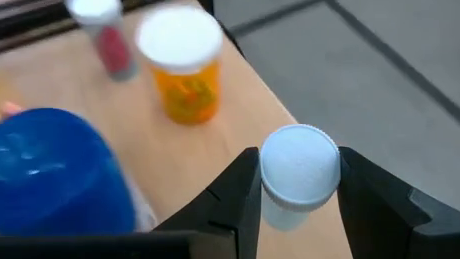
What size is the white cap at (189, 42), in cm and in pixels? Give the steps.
Real span ≈ 4.7 cm
Edge pixels: (143, 19), (217, 56)
Span in pixels = √((217 - 143)² + (56 - 19)²) = 83 px
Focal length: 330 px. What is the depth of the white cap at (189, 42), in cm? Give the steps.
Depth = focal length × real span / span in pixels = 330 × 4.7 / 83 = 18.7 cm
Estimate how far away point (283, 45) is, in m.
1.640
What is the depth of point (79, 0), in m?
0.191
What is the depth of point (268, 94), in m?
0.242
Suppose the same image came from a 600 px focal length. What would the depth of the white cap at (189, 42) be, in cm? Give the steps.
Depth = focal length × real span / span in pixels = 600 × 4.7 / 83 = 34.0 cm
